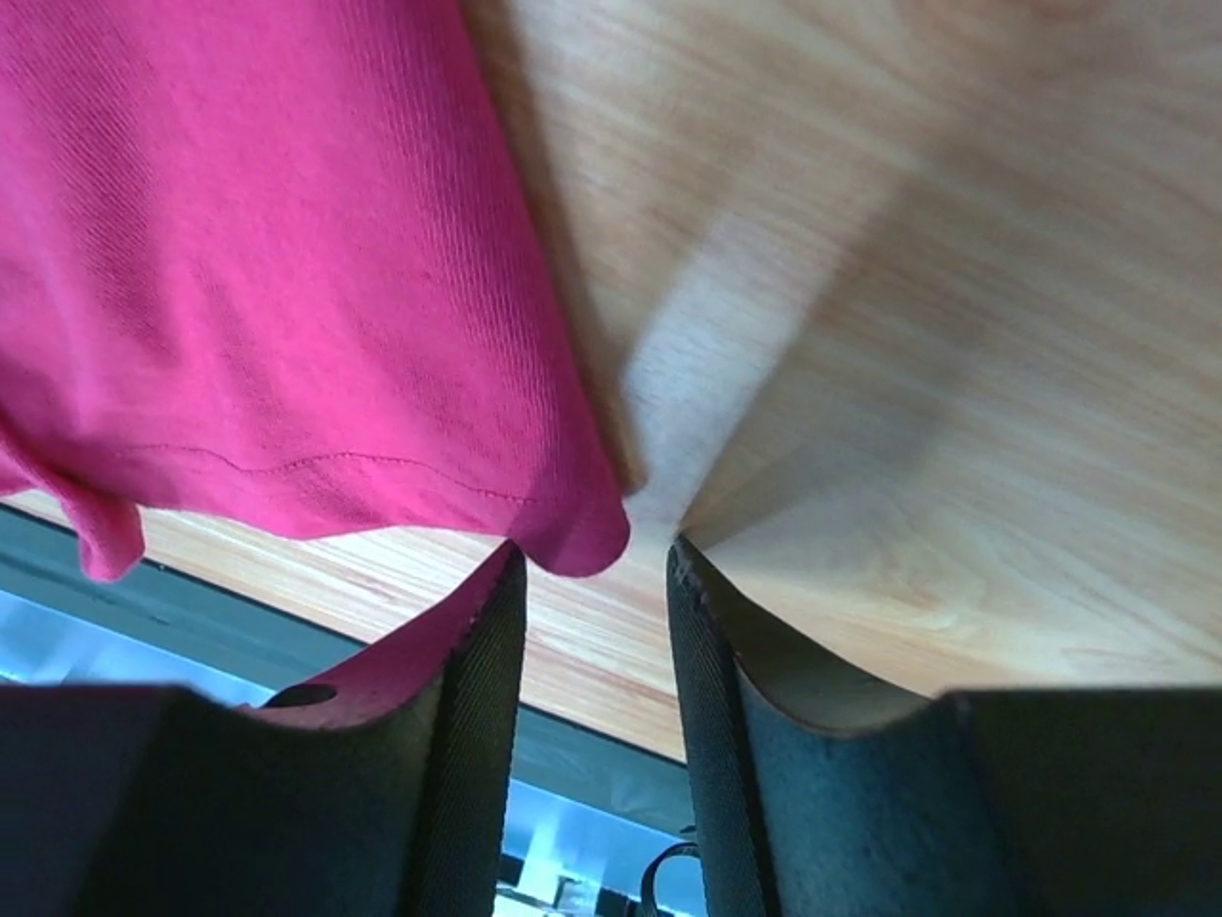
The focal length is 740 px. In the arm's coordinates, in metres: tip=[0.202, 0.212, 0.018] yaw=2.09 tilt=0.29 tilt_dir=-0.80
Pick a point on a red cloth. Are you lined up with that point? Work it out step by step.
Red cloth: pixel (281, 319)
Spot straight below the gripper: (597, 556)
Error right in the image: about -0.049 m
Error up in the image: about 0.053 m
Image right, in the arm's axes = (cos(yaw), sin(yaw)) = (cos(2.09), sin(2.09)) = (-0.496, 0.868)
Image up, in the arm's axes = (-sin(yaw), cos(yaw)) = (-0.868, -0.496)
Move = error right * image right + error up * image up = -0.049 * (-0.496, 0.868) + 0.053 * (-0.868, -0.496) = (-0.022, -0.069) m
New position = tip + move = (0.202, 0.212) + (-0.022, -0.069) = (0.180, 0.143) m
Distance to move = sqrt((-0.022)^2 + (-0.069)^2) = 0.072 m
Lined up (within 0.02 m)? 0.072 >= 0.02, so no
